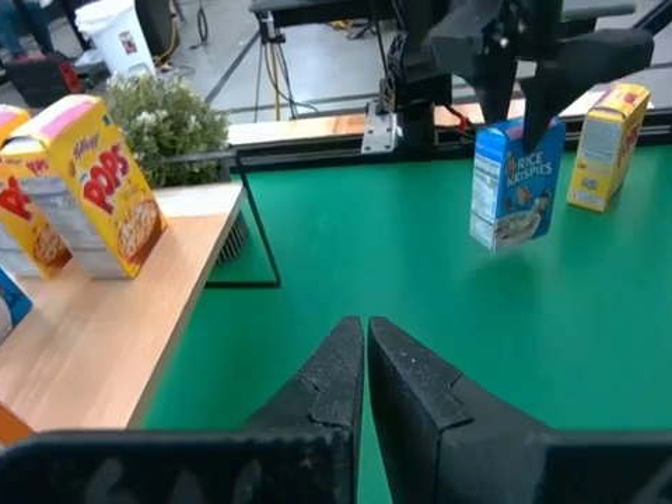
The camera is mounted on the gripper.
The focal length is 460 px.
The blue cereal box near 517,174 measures 3 inches across.
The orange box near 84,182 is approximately 3 inches in width.
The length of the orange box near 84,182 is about 5 inches.
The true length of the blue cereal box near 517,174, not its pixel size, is 5 inches.
